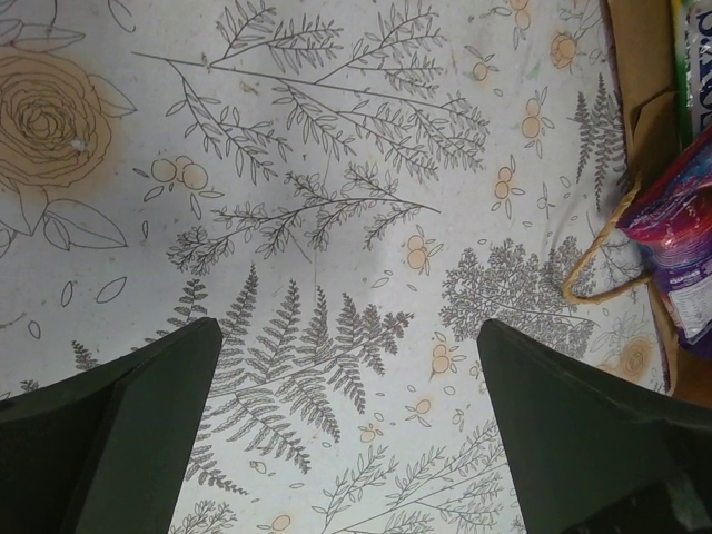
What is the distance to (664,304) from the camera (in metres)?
0.30

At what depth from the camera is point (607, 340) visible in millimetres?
292

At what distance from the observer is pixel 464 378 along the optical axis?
0.778 ft

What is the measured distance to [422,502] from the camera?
0.24 metres

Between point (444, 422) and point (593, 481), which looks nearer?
point (593, 481)

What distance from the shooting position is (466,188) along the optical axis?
214mm

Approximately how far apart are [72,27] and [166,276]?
84 millimetres

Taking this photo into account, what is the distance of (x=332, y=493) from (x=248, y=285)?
0.11 metres

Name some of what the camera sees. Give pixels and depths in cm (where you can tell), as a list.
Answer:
- cord handle (601, 278)
- flowered table (312, 167): 17.7 cm
- snacks (681, 239): 25.2 cm

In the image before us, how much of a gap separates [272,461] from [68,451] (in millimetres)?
133

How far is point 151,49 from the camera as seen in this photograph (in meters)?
0.14

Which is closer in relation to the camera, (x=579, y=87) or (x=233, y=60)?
(x=233, y=60)

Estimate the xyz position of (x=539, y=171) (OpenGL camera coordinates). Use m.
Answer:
(0.098, 0.055, -0.234)

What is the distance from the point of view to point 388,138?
19.0 centimetres

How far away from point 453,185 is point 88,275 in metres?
0.16

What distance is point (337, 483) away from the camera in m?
0.21

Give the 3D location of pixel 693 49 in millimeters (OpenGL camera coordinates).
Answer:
(201, 134, -257)

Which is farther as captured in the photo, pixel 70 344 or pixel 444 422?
pixel 444 422
